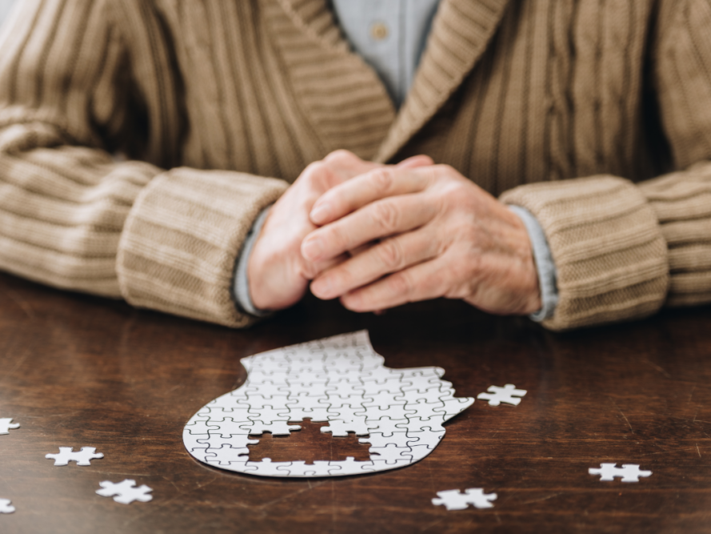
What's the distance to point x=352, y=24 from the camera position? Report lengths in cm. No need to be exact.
It's roughly 91 cm from the lens.
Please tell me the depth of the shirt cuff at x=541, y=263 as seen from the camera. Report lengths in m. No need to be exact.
0.73 m from the camera.
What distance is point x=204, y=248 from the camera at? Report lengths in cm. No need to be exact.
It's about 74 cm away.
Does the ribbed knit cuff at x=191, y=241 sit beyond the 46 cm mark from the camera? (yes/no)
Yes.
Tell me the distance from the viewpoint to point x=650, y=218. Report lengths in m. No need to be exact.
About 0.75 m.
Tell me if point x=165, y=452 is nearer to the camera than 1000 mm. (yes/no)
Yes.
